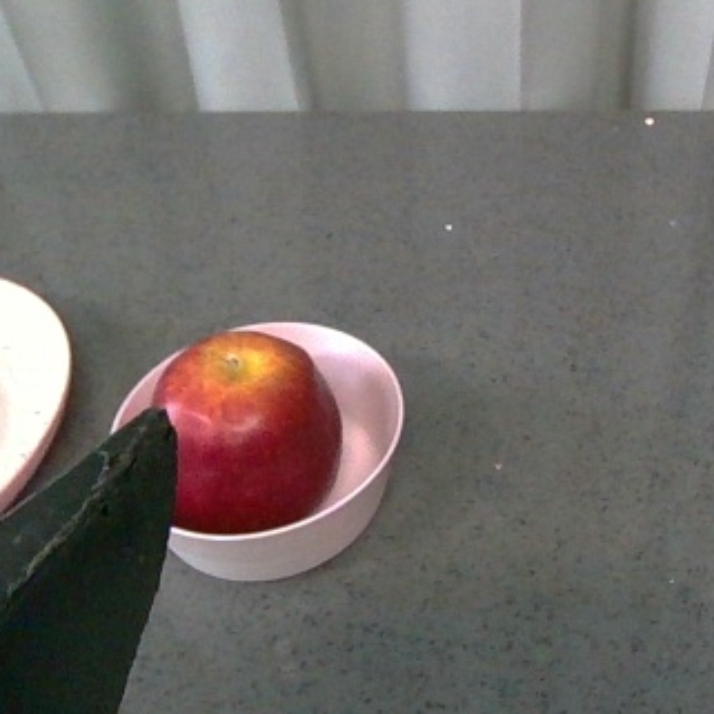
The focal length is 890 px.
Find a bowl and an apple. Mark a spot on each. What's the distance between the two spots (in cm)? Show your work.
Bowl: pixel (363, 381), depth ≈ 39.9 cm
Apple: pixel (250, 403), depth ≈ 33.6 cm
Offset in the image plane ≈ 3.6 cm
Depth offset = 39.9 - 33.6 = 6.3 cm
Straight-line distance = √(offset in the image plane² + depth offset²) = √(3.6² + 6.3²) = 7.3 cm
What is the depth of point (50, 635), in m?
0.07
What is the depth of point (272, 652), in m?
0.33
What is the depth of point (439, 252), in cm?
54.9
